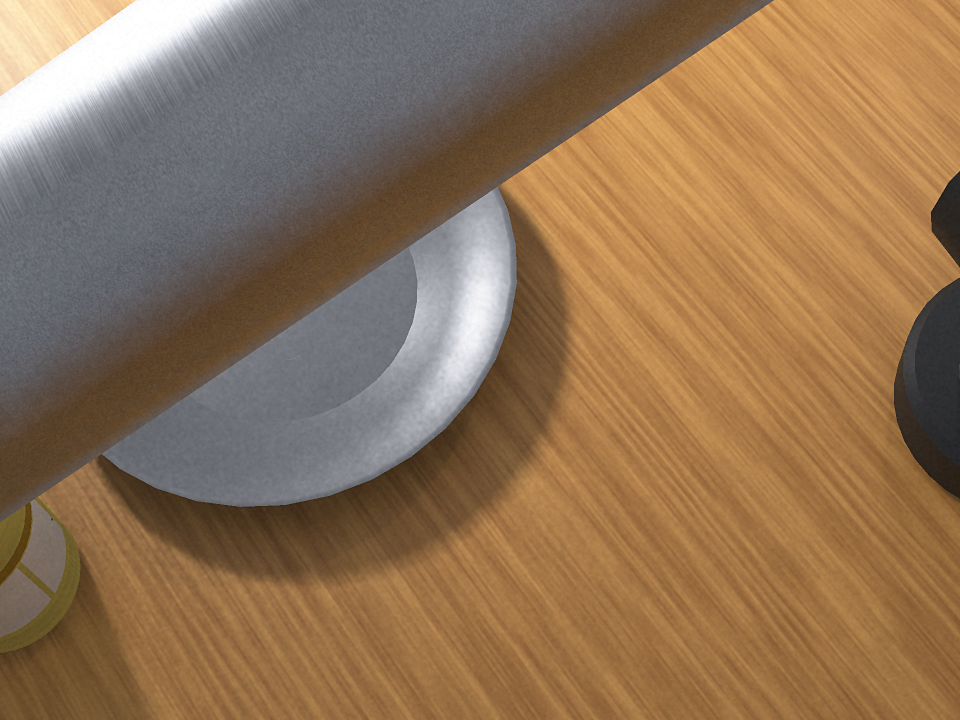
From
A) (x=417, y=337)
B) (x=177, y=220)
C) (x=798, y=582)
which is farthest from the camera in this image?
(x=417, y=337)

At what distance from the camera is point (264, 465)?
682mm

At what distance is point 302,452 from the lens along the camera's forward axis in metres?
0.69

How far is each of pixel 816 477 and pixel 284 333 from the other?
236mm

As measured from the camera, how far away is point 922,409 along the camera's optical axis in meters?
0.65

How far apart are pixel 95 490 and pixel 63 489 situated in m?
0.01

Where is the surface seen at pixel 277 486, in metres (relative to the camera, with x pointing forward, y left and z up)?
(0.671, 0.083, -0.052)

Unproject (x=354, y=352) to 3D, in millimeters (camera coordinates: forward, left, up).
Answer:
(711, 54, 3)

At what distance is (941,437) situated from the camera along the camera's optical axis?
2.100 ft

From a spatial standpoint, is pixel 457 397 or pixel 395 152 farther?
pixel 457 397

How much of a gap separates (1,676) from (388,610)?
16.0 cm

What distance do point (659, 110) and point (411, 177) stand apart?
51.5 cm

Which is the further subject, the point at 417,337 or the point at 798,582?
the point at 417,337

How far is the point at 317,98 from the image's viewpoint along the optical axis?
0.807 feet

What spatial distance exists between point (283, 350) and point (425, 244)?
7.9 cm

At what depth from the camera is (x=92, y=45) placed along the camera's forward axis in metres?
0.26

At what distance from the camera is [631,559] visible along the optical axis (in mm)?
665

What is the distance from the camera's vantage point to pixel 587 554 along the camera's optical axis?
0.67 metres

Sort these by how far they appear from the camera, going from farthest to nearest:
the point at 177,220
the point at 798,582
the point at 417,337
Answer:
the point at 417,337, the point at 798,582, the point at 177,220

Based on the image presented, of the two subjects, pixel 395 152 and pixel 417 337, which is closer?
pixel 395 152

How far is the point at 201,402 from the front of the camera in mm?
708

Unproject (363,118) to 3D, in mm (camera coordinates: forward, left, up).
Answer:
(248, 18, 36)

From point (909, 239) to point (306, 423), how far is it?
274 mm
